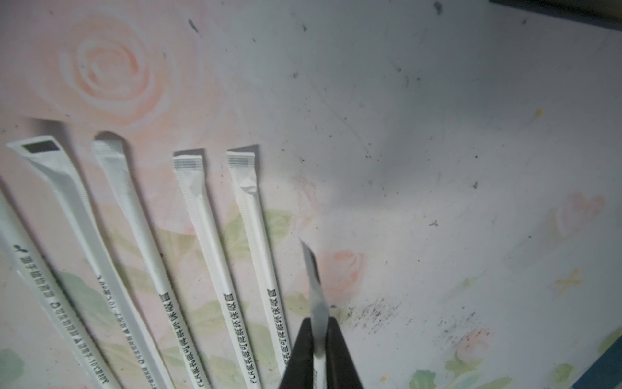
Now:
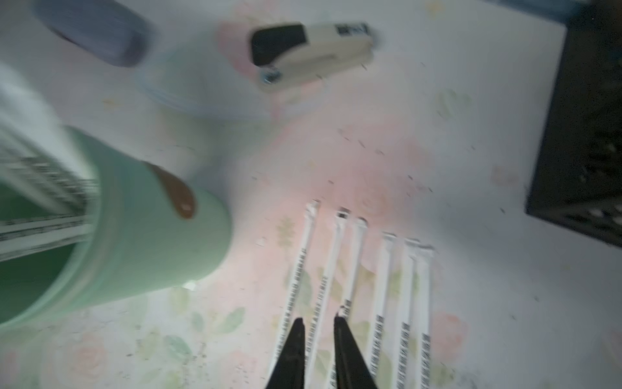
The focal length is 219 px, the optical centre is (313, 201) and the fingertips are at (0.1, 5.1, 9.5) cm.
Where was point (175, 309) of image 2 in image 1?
out of view
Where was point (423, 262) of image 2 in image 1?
[275, 187]
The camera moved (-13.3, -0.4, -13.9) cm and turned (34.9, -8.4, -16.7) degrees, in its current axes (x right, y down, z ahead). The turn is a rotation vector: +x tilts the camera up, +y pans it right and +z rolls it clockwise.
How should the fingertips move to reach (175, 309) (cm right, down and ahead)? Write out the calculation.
Same point in image 1: out of view, so can't triangulate
Depth by eye ≈ 25.1 cm
Right of the camera ≈ -15.9 cm
Down from the camera ≈ 11.5 cm
From the fingertips = (right, down, depth) − fingertips = (-15.9, 11.5, 25.1) − (0.1, 5.1, 9.5) = (-16.0, 6.4, 15.6) cm
Between the fingers? no
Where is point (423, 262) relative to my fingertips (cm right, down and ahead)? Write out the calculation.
Same point in image 1: (275, 187)
Lens distortion: small
Without the rotation = (275, 187) rotated by (-34.9, 8.4, 16.7) degrees = (290, 323)
Parallax in x = 290 − 423 = -133 px
Pixels from centre = 290 − 313 = -23 px
Depth = (focal length × move right − pixels from centre × move ahead) ÷ parallax = (219 × (-13.3) − (-23) × (-13.9)) ÷ (-133) = (-2912.7 − 319.7) ÷ (-133) = -3232.4 ÷ (-133) = 24.3 cm
Right of the camera ≈ 12.2 cm
Down from the camera ≈ 6.3 cm
From the fingertips = (right, down, depth) − fingertips = (12.2, 6.3, 24.3) − (0.1, 5.1, 9.5) = (12.1, 1.2, 14.8) cm
Between the fingers? no
